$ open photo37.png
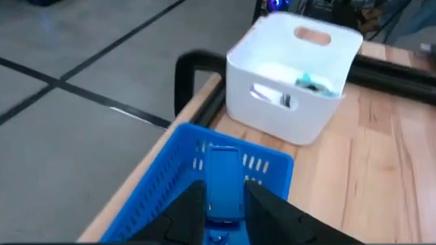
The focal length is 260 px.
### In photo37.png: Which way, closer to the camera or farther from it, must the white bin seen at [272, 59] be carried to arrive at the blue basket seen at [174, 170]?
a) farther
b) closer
b

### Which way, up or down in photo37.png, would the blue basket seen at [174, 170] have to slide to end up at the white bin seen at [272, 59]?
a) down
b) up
b

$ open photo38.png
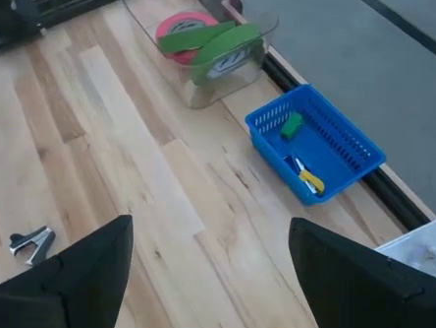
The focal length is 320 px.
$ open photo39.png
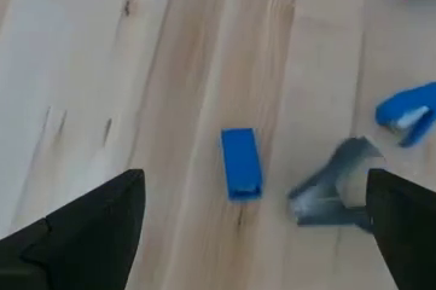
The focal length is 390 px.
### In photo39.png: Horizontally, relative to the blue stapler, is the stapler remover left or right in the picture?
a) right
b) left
a

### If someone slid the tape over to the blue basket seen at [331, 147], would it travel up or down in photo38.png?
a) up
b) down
b

